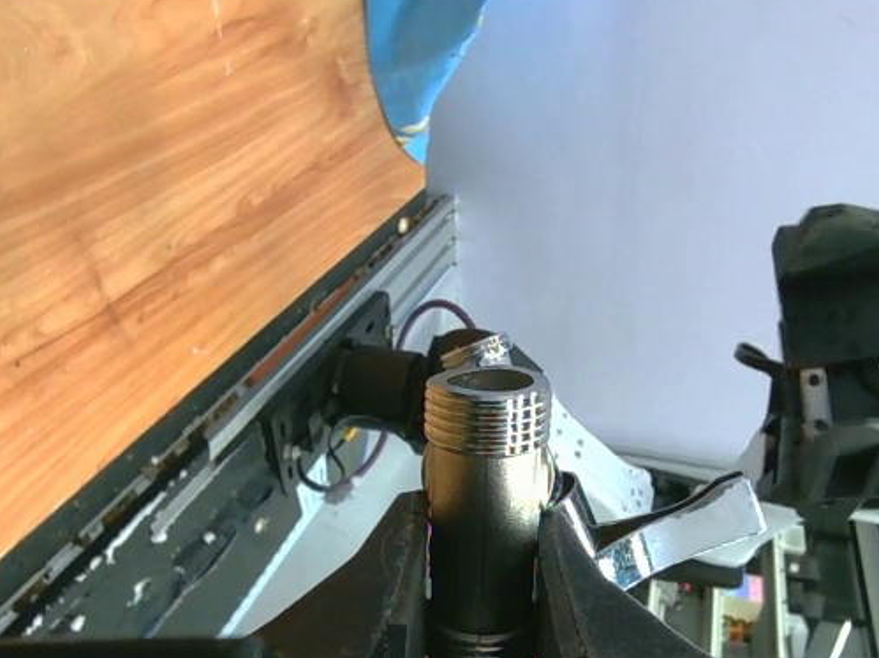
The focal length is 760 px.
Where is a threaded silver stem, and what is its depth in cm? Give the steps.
Position in the image: (485, 502)
Endpoints: (432, 526), (538, 526)
Apparent span = 538 − 432 = 106 px
True span ≈ 1.7 cm
Distance from the camera = focal length × true span ÷ apparent span = 760 × 1.7 ÷ 106 = 12.2 cm
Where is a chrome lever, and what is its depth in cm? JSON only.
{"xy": [680, 526], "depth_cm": 57.4}
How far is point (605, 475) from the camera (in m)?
0.617
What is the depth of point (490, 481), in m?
0.118
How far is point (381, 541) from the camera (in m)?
0.116
